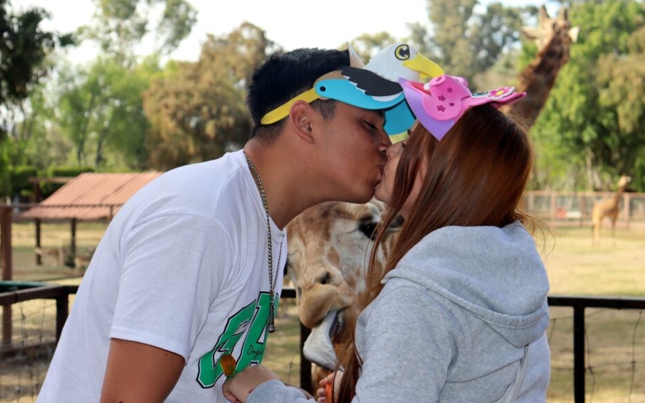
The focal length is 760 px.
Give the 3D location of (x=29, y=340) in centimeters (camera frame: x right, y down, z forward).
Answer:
(-334, 158, 865)

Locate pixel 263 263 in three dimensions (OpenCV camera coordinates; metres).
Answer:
(-0.14, 0.15, 1.80)

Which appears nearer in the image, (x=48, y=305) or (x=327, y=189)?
(x=327, y=189)

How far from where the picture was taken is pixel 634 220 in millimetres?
28726

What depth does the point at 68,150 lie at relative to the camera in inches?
2908

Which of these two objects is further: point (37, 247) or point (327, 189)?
point (37, 247)

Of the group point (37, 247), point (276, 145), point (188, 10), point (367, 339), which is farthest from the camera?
point (188, 10)

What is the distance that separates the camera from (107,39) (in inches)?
2848

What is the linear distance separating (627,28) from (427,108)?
1881 inches

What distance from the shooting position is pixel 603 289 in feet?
48.2

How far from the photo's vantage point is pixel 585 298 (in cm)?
338

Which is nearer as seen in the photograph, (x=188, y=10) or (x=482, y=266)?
(x=482, y=266)

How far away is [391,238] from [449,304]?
8.47 feet

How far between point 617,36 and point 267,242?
46.4 metres

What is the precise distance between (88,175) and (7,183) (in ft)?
38.3

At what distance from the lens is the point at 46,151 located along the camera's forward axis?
215 feet

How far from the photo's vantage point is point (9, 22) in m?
12.0

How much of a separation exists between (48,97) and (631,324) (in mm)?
57007

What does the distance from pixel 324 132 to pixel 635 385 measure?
6829 millimetres

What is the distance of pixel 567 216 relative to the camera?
30794mm

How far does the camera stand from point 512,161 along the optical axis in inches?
63.5

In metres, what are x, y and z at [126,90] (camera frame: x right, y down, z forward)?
(-15.29, -8.64, 59.66)

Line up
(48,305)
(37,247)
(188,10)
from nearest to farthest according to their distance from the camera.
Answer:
(48,305), (37,247), (188,10)
